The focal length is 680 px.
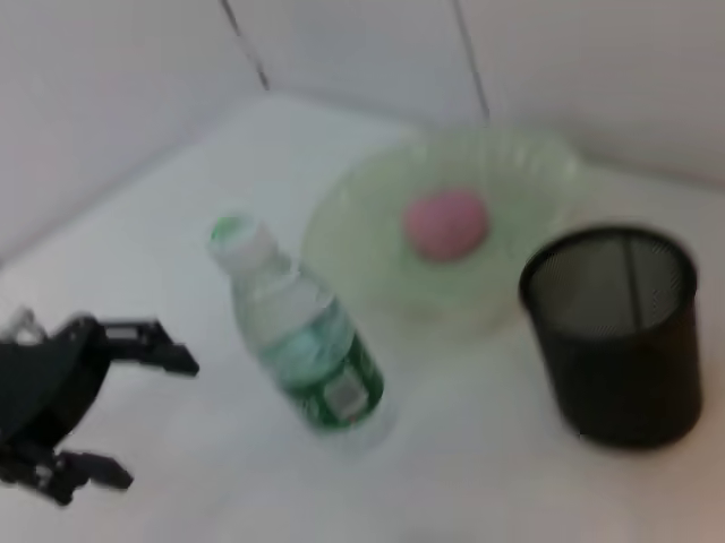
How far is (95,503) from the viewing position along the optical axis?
0.483 meters

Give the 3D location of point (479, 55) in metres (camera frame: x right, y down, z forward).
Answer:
(0.092, -0.184, 0.582)

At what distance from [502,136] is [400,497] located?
0.299m

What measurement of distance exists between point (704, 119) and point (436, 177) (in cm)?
20.5

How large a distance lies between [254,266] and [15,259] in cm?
59.4

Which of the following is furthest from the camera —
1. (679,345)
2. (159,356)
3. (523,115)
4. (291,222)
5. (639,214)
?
(291,222)

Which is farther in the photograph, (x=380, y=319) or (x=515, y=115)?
(x=515, y=115)

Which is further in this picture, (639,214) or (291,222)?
(291,222)

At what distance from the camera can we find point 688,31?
16.91 inches

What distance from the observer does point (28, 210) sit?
80.7 centimetres

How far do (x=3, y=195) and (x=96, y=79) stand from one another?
0.551 ft

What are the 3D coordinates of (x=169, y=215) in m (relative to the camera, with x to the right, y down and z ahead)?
(-0.223, -0.064, 0.766)

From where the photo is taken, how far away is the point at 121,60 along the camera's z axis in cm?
80.5

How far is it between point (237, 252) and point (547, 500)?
0.212m

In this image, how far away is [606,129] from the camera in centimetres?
53.4

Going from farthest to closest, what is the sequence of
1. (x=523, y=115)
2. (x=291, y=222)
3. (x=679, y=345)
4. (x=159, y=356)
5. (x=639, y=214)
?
(x=291, y=222), (x=523, y=115), (x=639, y=214), (x=159, y=356), (x=679, y=345)

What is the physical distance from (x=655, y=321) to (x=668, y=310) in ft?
0.042

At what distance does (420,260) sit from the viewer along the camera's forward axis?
54.6 cm

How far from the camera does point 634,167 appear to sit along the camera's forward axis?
540 millimetres

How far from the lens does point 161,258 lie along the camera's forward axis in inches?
27.64

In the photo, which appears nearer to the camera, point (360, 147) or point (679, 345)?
point (679, 345)

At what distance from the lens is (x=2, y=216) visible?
793 mm

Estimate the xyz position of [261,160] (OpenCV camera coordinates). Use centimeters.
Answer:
(-12.5, -13.0, 78.9)
